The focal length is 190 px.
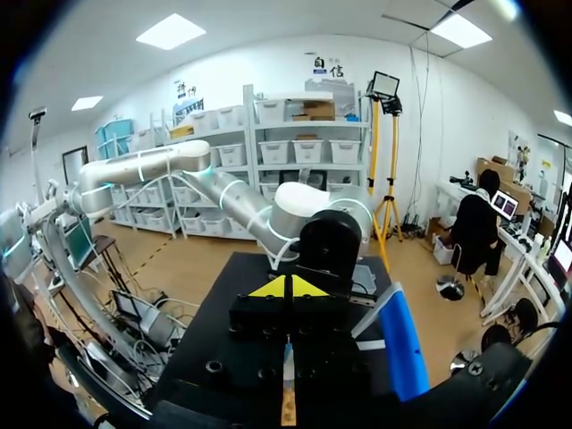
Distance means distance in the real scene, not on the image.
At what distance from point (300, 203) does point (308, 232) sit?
0.163 metres

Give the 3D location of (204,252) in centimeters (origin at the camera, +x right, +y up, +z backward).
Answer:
(-104.1, -53.2, -208.8)

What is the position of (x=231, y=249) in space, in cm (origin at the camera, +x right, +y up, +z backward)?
(-68.8, -48.7, -213.6)

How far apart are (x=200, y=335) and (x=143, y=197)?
108.06 inches

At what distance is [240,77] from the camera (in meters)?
1.935

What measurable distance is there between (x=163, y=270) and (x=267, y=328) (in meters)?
2.301

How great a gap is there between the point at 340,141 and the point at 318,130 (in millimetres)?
489

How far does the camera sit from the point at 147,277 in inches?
62.53

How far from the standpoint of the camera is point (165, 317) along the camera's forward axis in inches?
36.69

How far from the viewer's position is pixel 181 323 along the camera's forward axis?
1.142m

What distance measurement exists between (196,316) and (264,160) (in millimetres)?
1570

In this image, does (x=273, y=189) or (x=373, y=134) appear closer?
(x=373, y=134)

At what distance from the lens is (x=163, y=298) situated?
1.340 m

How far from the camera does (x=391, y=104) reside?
1.477 meters

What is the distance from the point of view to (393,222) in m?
2.302

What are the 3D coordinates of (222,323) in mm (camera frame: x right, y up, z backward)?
(-214, -366, -497)

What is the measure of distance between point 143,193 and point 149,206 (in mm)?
225

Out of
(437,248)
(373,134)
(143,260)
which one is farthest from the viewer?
(143,260)

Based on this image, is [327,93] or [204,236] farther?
[204,236]

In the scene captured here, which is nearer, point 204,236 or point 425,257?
point 425,257

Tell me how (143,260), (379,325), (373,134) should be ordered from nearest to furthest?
(379,325), (373,134), (143,260)

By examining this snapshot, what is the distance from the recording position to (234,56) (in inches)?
71.55

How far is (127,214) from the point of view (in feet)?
8.394
